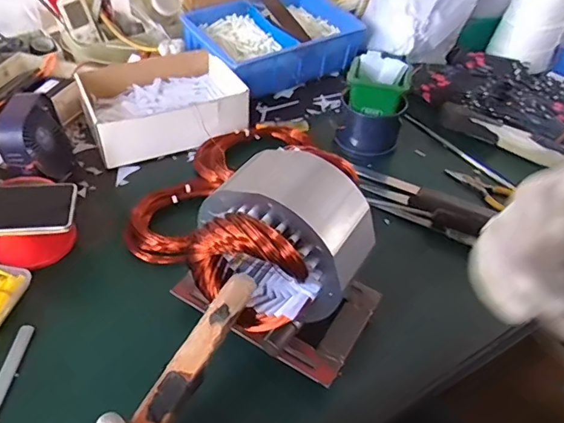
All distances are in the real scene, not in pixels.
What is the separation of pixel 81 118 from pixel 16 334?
437mm

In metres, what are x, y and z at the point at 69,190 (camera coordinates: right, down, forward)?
(-0.260, -0.026, 0.566)

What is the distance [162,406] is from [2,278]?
0.28 m

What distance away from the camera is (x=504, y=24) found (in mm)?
1001

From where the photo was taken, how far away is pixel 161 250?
1.937 ft

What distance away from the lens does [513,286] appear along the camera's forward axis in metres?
0.25

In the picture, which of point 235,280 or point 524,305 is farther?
point 235,280

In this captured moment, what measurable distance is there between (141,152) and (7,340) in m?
0.34

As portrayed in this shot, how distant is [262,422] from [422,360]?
0.23 metres

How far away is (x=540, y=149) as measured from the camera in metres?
0.77

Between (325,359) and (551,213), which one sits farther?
(325,359)

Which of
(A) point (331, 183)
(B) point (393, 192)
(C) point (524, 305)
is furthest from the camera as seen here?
(B) point (393, 192)

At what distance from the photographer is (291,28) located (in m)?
0.90

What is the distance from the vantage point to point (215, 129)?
2.511 ft

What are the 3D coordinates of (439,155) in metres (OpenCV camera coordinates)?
(0.250, -0.087, 0.801)

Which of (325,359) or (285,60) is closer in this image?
(325,359)

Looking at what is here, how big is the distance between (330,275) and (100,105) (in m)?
0.57

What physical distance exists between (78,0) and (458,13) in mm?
690

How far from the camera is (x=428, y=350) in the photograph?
1.983 feet

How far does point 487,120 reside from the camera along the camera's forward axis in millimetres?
816

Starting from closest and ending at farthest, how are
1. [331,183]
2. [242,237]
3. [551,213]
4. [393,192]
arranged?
[551,213] → [242,237] → [331,183] → [393,192]

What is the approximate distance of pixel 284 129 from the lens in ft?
2.57

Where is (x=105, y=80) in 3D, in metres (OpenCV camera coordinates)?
(-0.299, -0.221, 0.798)
